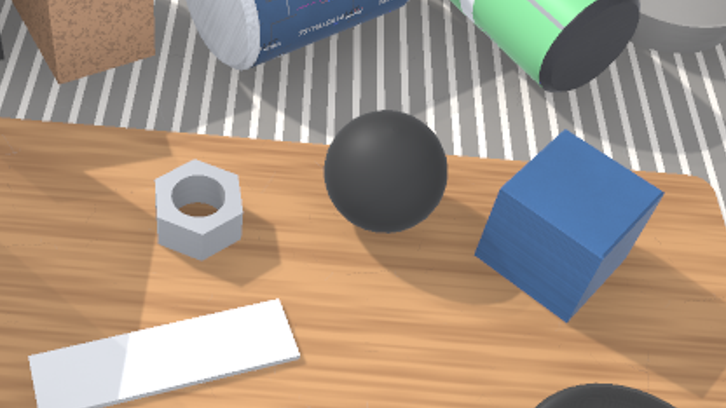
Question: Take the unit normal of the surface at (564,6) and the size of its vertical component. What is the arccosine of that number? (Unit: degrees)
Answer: 38

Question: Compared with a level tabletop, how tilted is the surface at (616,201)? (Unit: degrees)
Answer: 0

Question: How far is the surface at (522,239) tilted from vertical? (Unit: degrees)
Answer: 0

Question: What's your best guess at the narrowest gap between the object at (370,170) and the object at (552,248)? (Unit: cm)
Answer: 2.3

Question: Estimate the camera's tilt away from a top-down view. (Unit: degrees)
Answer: 40

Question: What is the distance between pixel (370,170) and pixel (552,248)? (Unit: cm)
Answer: 8.4

